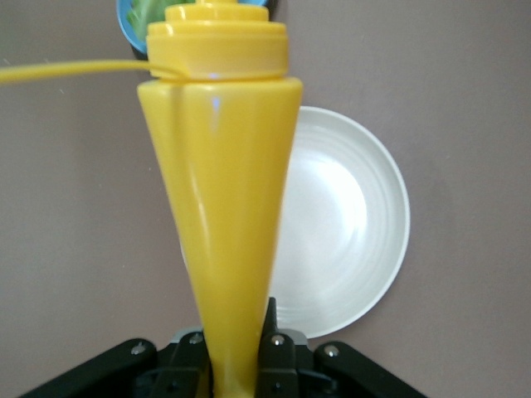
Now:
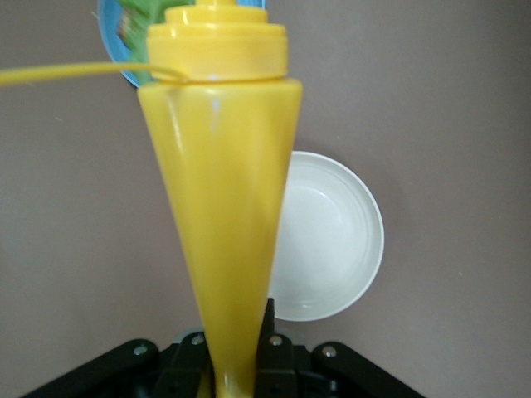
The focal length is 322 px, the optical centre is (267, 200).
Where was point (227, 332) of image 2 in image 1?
moved
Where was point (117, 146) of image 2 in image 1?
[116, 121]
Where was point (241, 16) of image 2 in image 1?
moved
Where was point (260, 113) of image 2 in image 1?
moved
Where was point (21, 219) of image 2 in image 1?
[5, 193]
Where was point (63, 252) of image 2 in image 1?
[31, 232]
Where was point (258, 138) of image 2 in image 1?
moved
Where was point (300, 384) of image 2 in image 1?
on the gripper
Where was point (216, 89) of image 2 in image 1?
moved
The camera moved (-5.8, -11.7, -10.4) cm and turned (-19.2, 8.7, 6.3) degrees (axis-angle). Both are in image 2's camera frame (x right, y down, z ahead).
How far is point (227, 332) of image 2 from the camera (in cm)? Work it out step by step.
In image 1: it moved, so can't triangulate
Depth by eye ≈ 10.6 cm
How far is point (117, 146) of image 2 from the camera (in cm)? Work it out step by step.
In image 1: (116, 121)
Lens distortion: small
Corrected for the turn = (116, 121) rotated by (19.2, -8.7, -6.3) degrees = (3, 2)
Shift in y = 2 − 146 = -144 px
Pixels from centre = 2 − 200 = -198 px
Depth = (focal length × move down − pixels from centre × move ahead) ÷ shift = (322 × (-11.7) − (-198) × (-10.4)) ÷ (-144) = (-3767.4 − 2059.2) ÷ (-144) = -5826.6 ÷ (-144) = 40.5 cm
